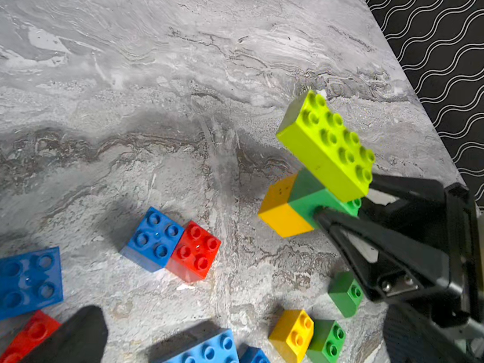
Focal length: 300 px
### Consider two claims. First: the blue square brick at (x=30, y=290) is farther from the lens than the dark green brick at (x=329, y=334). Second: the dark green brick at (x=329, y=334) is farther from the lens than the blue square brick at (x=30, y=290). Which one is correct, the second claim or the first claim?
the second claim

### If the photo were rotated 90 degrees clockwise, would the yellow brick at (x=291, y=336) appear below or above the blue square brick at (x=30, y=290)?
below

### To set a sponge in the opposite half of the image from the dark green brick at (x=329, y=334), should the robot put it in the right or left half?
left

### If a robot used the dark green brick at (x=329, y=334)'s position as its estimate of where the blue square brick at (x=30, y=290) is, which way would that estimate be off in the image, left or right?
right

### Is it false that the blue square brick at (x=30, y=290) is closer to the camera than the dark green brick at (x=329, y=334)?
no

